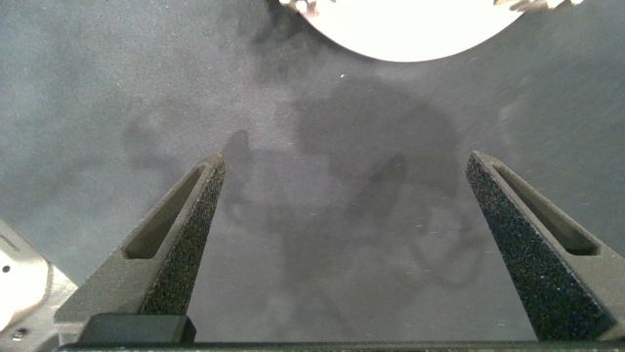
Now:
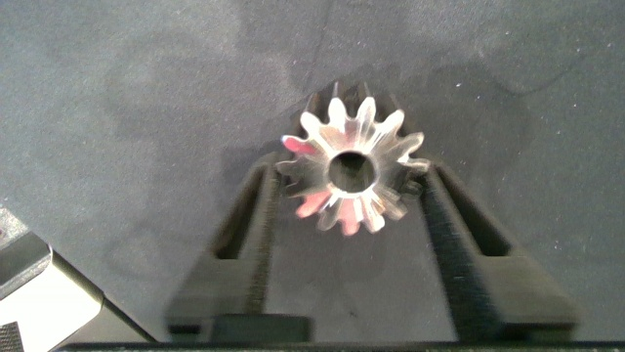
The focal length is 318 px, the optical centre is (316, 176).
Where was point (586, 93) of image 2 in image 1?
hidden
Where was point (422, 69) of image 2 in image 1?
[394, 218]
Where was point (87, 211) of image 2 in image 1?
hidden
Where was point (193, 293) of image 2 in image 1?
on the gripper
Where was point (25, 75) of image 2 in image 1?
[131, 221]
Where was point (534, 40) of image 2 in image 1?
[462, 202]
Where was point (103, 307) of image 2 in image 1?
out of view
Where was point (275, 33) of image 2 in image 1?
[300, 198]
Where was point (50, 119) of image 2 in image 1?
hidden
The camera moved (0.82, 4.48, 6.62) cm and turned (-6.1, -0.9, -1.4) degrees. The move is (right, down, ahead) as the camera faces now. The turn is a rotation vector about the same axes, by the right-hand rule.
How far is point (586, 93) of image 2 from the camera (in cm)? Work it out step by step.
Match in image 1: hidden, so can't triangulate
Estimated depth ≈ 11.5 cm
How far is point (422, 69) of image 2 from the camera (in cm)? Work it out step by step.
Match in image 1: (394, 218)
Lens distortion: small
Without the rotation = (394, 218) rotated by (6.1, 0.9, 1.4) degrees = (398, 186)
Parallax in y = 186 - 69 = 117 px
Pixels from centre = 186 - 176 = 10 px
Depth = (focal length * move down - pixels from centre * move ahead) / parallax = (318 * 4.48 - 10 * 6.62) / 117 = (1424.64 - 66.2) / 117 = 1358.44 / 117 = 11.6 cm
